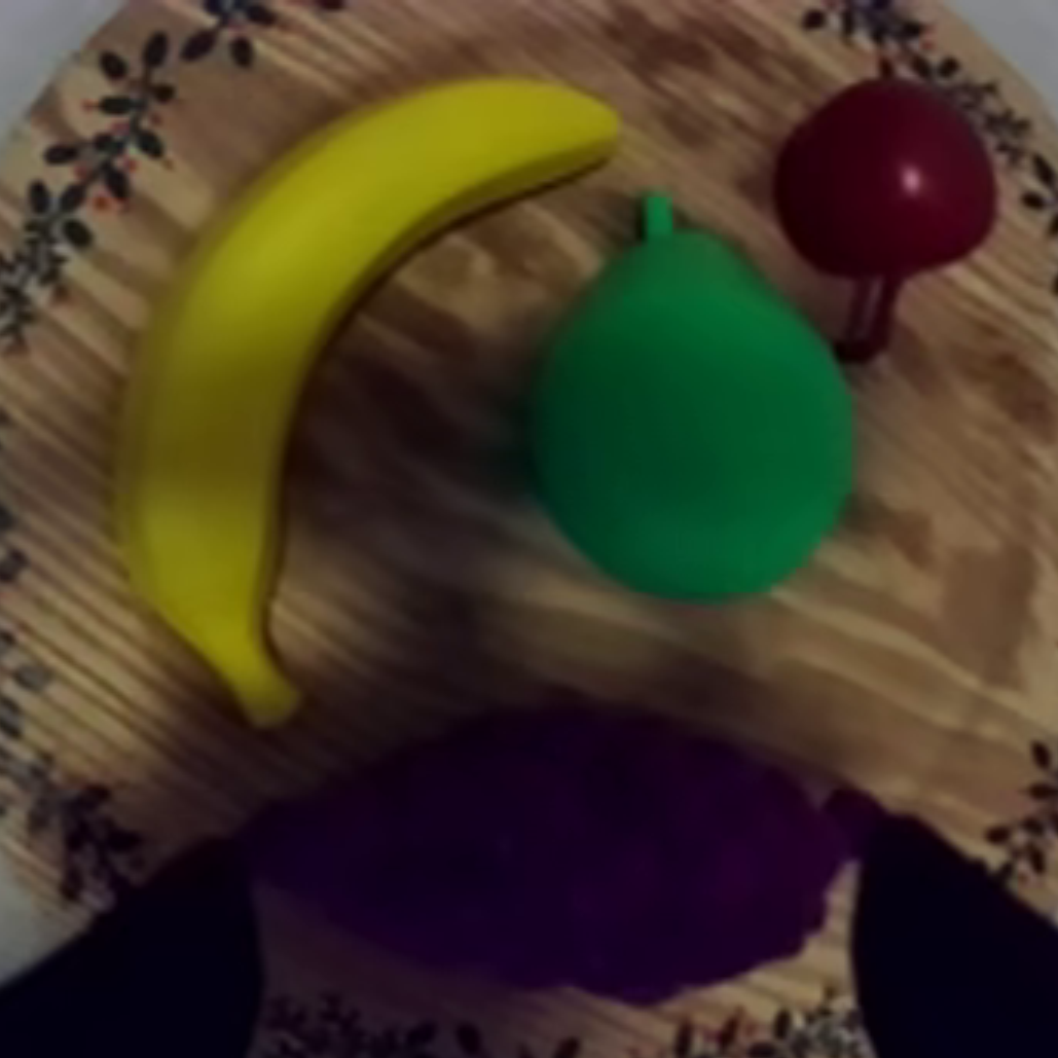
Input: The pear at (689, 433) width, in millimeters?
Output: 64 mm
Input: Kindly provide the distance between the pear at (689, 433) and the grapes at (556, 852). Use millimeters.
Output: 79 mm
